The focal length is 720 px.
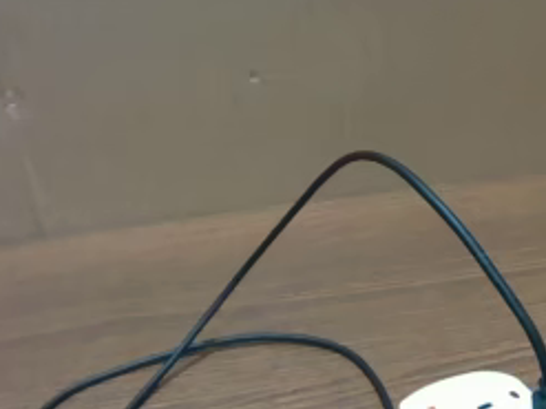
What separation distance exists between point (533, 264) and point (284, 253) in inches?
7.51

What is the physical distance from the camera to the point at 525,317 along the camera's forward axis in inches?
9.88

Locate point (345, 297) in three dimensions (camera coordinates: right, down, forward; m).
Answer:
(0.051, 0.064, 0.493)

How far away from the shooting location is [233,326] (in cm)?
48.2

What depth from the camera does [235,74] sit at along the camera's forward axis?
23.93 inches

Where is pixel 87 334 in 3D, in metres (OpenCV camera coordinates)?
(-0.119, 0.086, 0.500)

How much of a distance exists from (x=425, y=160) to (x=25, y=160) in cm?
33.7

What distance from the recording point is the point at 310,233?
1.938 ft

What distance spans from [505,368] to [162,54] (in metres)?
0.369

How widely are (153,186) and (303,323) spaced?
22.9cm

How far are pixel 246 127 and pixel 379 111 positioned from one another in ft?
0.375

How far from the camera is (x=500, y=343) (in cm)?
41.7

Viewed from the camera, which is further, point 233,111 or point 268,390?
point 233,111

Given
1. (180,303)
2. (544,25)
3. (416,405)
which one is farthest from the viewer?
(544,25)

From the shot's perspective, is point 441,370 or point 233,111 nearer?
point 441,370

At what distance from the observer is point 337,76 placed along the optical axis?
0.609m

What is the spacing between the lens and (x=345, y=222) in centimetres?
59.9

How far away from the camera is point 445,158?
2.093 feet

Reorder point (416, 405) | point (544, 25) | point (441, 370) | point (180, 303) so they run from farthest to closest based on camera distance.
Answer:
point (544, 25)
point (180, 303)
point (441, 370)
point (416, 405)

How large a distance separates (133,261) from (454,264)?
0.822ft

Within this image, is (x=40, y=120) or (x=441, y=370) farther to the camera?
(x=40, y=120)

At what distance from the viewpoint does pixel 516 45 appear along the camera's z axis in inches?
23.64

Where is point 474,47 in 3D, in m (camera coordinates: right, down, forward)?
(0.174, -0.136, 0.601)
